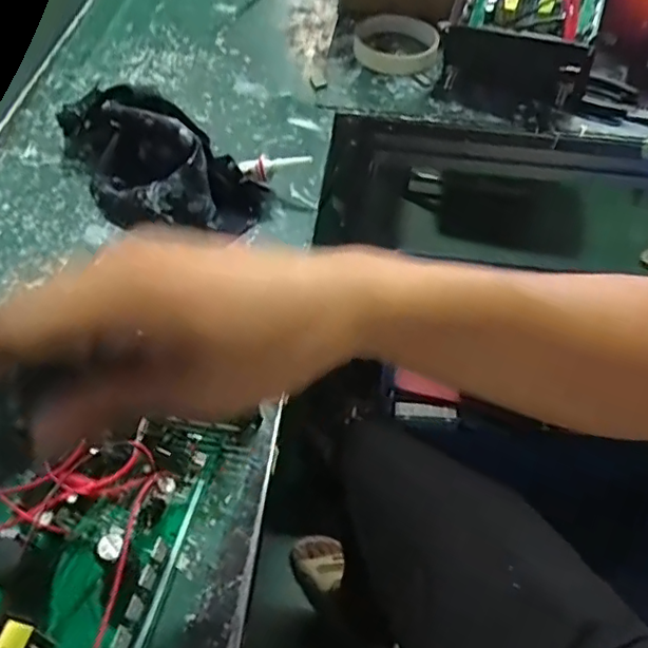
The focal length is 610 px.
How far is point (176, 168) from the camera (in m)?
0.438
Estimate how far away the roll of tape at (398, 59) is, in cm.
62.0
